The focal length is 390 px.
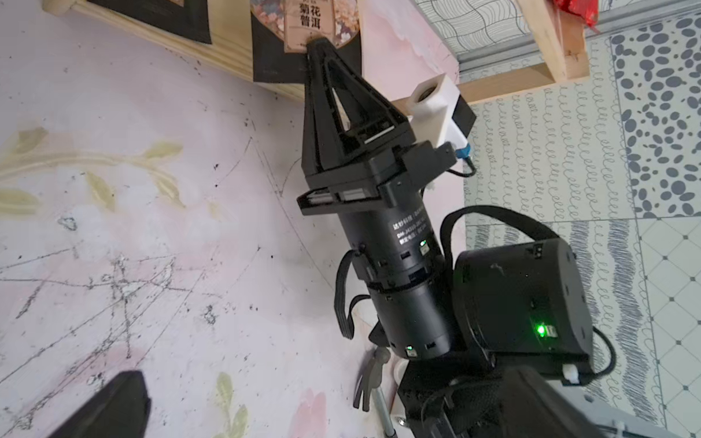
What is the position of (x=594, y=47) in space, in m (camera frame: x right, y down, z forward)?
(0.460, -0.308, 0.742)

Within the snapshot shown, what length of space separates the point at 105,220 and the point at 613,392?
773 millimetres

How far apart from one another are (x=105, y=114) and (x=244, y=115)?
0.110 meters

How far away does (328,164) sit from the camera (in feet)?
0.763

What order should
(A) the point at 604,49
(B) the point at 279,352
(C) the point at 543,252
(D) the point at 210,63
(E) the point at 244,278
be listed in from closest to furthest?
1. (C) the point at 543,252
2. (D) the point at 210,63
3. (E) the point at 244,278
4. (B) the point at 279,352
5. (A) the point at 604,49

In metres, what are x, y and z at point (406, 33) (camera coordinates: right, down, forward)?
(0.085, -0.272, 0.585)

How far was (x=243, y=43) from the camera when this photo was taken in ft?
0.921

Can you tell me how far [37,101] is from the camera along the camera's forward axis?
0.619 feet

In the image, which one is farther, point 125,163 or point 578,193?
point 578,193

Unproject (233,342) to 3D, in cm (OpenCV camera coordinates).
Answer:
(-8.8, 8.4, 29.5)

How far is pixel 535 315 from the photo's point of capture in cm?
21.8

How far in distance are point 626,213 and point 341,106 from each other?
636 mm

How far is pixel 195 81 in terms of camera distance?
0.886ft

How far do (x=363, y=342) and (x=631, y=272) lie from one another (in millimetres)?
509

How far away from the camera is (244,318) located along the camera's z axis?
305mm

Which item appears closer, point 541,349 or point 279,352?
point 541,349

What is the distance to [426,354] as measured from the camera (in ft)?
0.868

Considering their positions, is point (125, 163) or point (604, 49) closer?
point (125, 163)

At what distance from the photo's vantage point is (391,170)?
216 mm

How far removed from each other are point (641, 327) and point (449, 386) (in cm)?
57.3

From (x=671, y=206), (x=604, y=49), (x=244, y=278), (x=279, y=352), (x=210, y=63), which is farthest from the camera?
(x=604, y=49)

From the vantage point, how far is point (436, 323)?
0.260m

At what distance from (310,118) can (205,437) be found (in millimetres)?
213
